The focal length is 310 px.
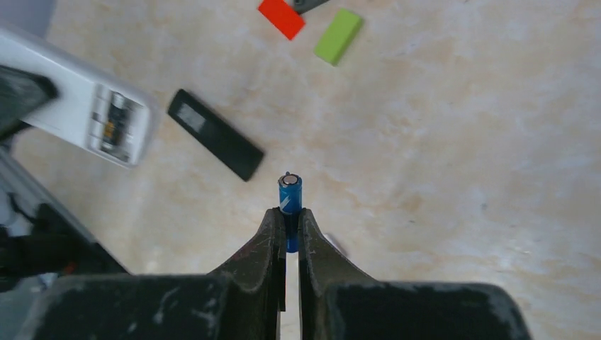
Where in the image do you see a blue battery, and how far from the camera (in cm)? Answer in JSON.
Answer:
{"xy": [289, 193], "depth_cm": 13.1}

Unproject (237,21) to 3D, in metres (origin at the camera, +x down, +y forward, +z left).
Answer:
(-0.183, 0.370, 0.077)

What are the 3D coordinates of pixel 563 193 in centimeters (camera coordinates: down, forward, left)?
(1.7, 23.6, -20.5)

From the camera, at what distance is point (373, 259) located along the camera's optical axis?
29.6 cm

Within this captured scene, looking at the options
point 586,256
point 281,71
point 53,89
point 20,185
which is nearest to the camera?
point 53,89

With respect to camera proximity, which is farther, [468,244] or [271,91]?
[271,91]

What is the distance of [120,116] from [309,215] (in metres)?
0.143

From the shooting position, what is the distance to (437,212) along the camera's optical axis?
0.273m

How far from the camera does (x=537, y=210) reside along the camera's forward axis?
0.243 m

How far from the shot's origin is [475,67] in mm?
264

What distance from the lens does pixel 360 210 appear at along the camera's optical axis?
0.302 metres

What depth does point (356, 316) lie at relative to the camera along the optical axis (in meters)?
0.031

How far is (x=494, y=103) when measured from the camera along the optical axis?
25.7 centimetres

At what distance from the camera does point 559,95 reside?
239mm

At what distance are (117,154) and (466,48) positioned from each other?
292 millimetres

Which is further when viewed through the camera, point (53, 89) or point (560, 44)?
point (560, 44)

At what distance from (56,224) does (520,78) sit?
2.151ft

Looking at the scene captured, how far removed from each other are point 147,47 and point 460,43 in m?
0.402
